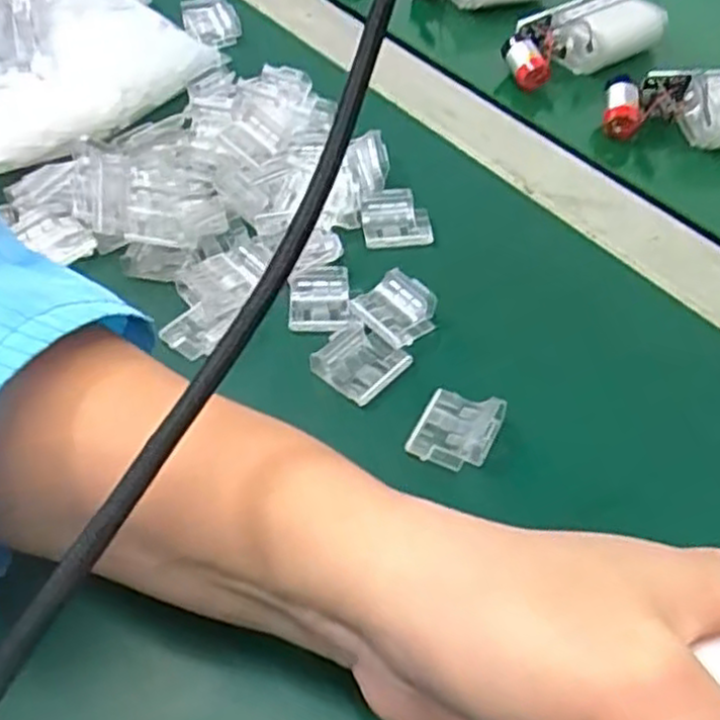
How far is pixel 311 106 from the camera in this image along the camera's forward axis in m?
0.37

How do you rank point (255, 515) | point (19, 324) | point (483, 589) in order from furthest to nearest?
point (19, 324), point (255, 515), point (483, 589)

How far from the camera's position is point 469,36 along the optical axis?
18.95 inches

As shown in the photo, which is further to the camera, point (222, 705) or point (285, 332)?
point (285, 332)

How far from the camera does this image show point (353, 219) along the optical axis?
0.33m

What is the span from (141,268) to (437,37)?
0.28 meters

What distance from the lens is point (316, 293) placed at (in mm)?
299

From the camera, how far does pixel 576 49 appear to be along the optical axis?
41.6 centimetres

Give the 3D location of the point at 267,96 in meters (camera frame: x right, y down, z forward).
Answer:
(-0.043, -0.123, 0.357)

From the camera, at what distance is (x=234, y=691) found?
221mm

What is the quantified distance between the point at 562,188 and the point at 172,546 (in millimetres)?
249

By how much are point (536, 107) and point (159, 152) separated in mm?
217

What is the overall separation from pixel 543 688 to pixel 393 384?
153 mm

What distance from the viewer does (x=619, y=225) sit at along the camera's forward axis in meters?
0.34

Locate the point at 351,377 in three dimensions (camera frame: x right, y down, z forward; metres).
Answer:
(-0.003, 0.006, 0.277)

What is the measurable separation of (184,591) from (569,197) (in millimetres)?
246

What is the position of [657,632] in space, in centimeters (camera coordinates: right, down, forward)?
(5.1, 4.7, 13.2)

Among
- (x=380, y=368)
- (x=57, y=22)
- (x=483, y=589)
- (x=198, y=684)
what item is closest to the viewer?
(x=483, y=589)

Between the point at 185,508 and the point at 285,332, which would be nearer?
the point at 185,508

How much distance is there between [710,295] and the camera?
30.6 cm

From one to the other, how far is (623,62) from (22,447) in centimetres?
37.9

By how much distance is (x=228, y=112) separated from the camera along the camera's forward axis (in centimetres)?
35.5

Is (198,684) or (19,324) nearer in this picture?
(19,324)
